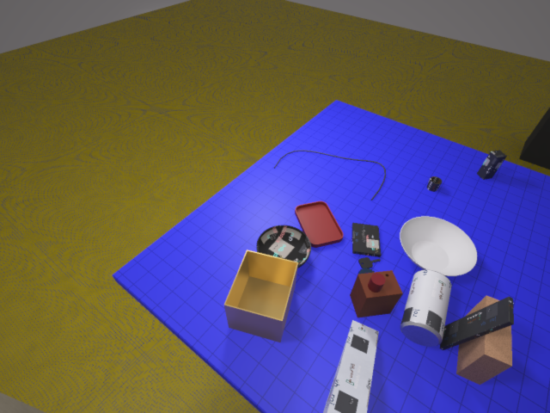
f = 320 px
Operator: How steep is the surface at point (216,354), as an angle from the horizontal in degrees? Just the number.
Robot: 0
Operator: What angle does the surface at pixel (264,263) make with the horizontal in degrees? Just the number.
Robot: 90
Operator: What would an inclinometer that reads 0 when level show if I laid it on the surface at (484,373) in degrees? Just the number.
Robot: 90
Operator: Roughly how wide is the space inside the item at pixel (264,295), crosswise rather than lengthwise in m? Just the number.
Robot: 0.093
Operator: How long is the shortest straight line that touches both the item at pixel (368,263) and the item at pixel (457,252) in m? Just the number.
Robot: 0.051
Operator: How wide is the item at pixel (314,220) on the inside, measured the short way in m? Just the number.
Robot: 0.077
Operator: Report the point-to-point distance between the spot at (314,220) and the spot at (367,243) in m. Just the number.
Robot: 0.130
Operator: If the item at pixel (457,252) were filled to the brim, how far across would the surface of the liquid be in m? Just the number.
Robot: 0.149
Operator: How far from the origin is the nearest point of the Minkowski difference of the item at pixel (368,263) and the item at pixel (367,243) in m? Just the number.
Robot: 0.006
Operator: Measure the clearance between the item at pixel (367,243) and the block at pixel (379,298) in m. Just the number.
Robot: 0.081
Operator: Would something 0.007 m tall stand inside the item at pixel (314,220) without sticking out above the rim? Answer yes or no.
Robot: Yes.
